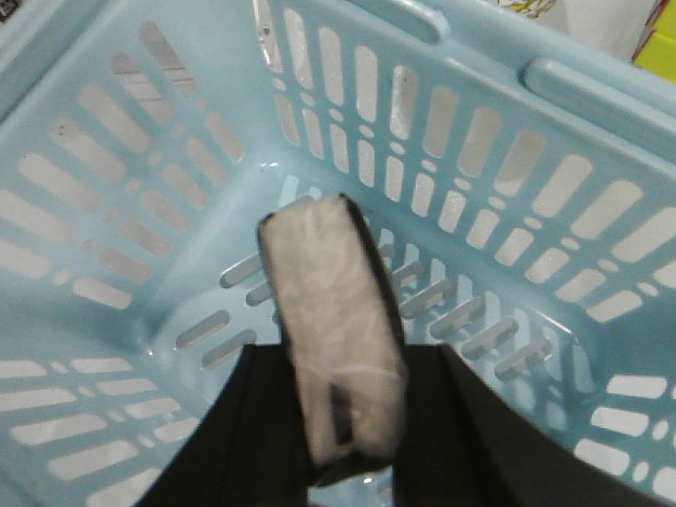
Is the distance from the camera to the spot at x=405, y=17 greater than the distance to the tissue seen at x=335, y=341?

Yes

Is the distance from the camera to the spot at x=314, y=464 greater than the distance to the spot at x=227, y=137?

No

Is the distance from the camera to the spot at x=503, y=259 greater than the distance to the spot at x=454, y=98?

Yes

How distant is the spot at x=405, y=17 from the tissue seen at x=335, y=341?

143 millimeters

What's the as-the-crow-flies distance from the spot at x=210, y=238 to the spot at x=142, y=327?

70 millimeters

